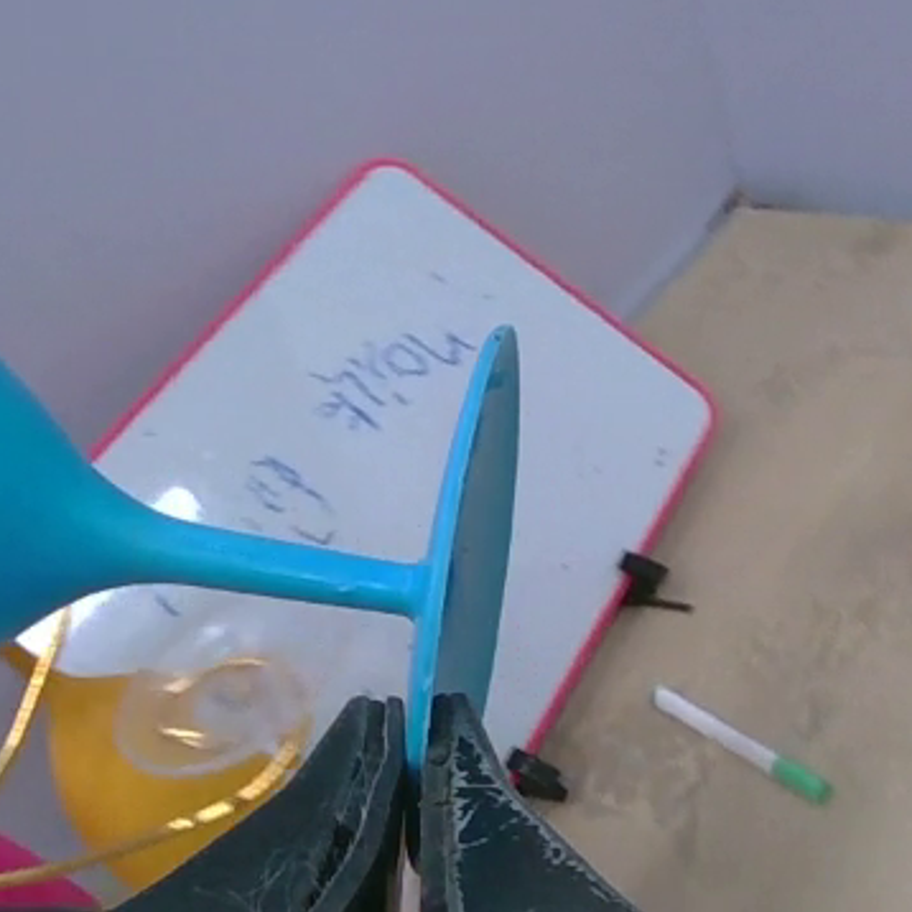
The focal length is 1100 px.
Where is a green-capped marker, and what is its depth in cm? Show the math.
Location: (740, 745)
Endpoints: (656, 691), (830, 798)
Size in pixels = √((830 − 656)² + (798 − 691)²) = 204 px
True size ≈ 11.8 cm
Distance = focal length × true size / size in pixels = 1100 × 11.8 / 204 = 63.6 cm
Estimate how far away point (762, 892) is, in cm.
54.9
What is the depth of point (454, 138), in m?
0.800
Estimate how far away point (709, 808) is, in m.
0.592
